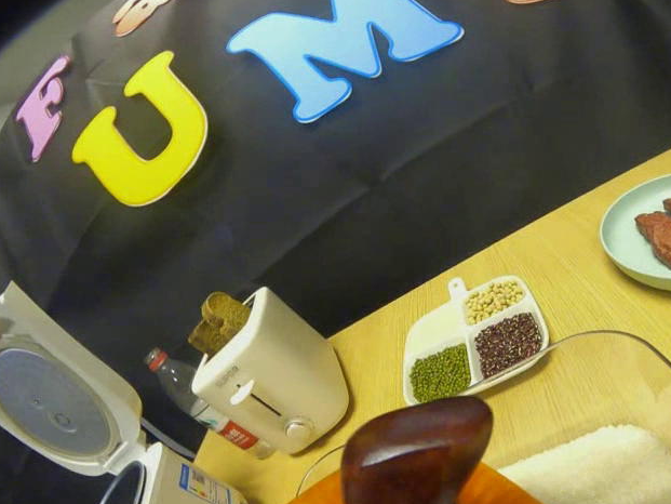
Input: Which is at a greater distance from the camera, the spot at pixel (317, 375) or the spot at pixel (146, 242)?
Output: the spot at pixel (146, 242)
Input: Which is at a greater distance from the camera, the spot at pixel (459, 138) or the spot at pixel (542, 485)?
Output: the spot at pixel (459, 138)
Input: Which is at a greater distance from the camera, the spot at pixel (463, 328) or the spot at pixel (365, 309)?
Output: the spot at pixel (365, 309)
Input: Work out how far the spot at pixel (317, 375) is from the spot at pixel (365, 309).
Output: 30.8 cm
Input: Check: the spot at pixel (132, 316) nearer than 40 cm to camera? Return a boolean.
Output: false
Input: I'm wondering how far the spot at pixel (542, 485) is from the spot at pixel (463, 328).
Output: 22.1 cm
